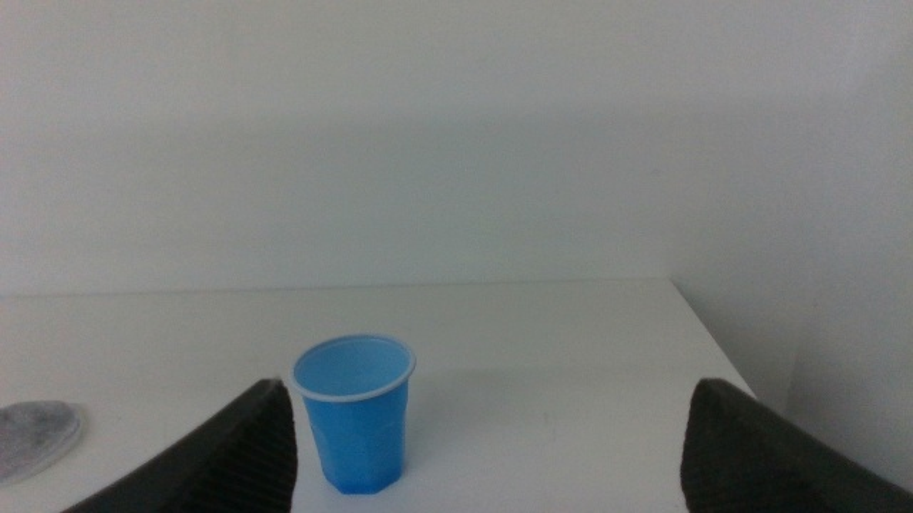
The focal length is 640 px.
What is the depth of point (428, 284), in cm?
66.1
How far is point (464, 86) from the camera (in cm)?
58.3
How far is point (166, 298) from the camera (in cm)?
66.1
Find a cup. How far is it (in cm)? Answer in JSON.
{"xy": [357, 413], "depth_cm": 34.9}
